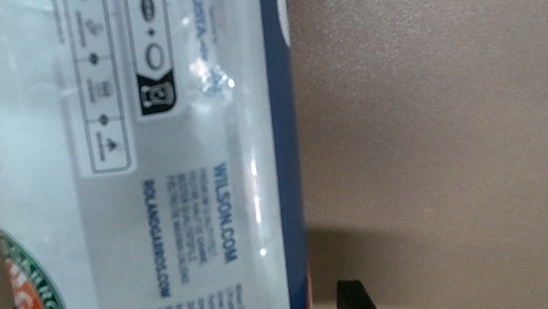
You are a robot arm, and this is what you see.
Relative to the gripper's current aim, how far over and up or down is the can? Roughly is fine.
Answer:
Correction is 0.01 m to the left and 0.07 m up.
